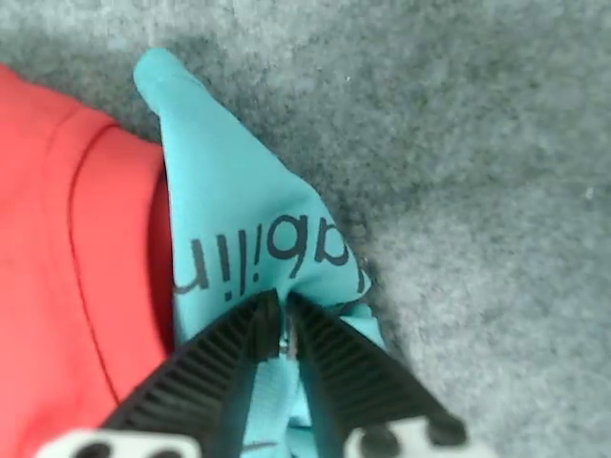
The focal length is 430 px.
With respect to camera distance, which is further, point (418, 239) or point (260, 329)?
point (418, 239)

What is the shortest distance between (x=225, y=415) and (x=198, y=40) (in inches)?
4.30

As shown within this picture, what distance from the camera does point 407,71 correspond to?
0.132 m

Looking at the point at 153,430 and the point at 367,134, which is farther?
the point at 367,134

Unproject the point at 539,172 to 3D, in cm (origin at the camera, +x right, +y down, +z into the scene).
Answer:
(7.4, -1.8, 13.6)

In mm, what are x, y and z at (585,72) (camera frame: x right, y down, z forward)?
(84, -47, 128)

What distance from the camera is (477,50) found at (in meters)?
0.129

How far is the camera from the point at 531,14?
0.125 metres

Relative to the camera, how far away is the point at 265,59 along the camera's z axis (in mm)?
135

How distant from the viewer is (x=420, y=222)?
0.144m

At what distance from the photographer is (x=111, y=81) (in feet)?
0.462

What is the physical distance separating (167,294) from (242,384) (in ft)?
0.110

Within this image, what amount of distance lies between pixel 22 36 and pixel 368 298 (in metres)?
0.145

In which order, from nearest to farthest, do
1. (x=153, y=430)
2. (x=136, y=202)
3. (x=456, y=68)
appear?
(x=153, y=430), (x=136, y=202), (x=456, y=68)

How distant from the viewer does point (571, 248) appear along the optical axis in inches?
5.58

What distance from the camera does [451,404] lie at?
0.526 feet

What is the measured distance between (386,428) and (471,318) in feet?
0.280

